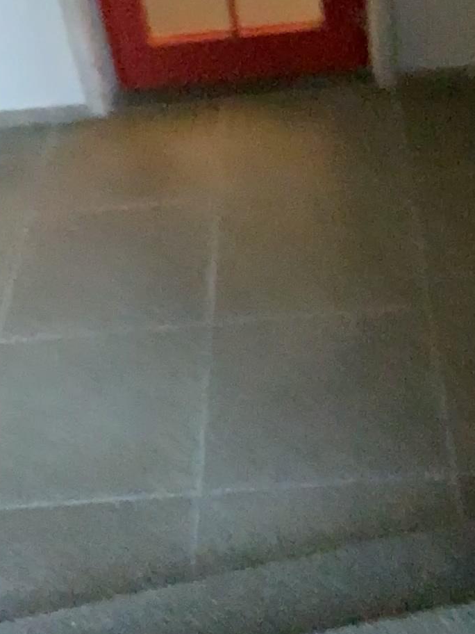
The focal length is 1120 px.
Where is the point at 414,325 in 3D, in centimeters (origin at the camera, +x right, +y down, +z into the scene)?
(57, 3, 357)

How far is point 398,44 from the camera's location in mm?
4389

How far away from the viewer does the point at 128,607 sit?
111 inches

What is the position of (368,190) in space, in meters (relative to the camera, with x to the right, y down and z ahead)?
(0.48, -0.47, 4.10)

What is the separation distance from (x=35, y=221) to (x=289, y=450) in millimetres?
1513

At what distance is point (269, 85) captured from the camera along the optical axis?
469 centimetres

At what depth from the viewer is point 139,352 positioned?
3.68 metres

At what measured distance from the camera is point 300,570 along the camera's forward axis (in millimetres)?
2879

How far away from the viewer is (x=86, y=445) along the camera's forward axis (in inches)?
134

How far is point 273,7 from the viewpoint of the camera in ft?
15.2

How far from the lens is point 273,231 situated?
4003mm

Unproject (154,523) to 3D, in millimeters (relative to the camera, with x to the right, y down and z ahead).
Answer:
(-227, 566, 3159)

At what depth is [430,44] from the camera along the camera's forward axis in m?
4.40
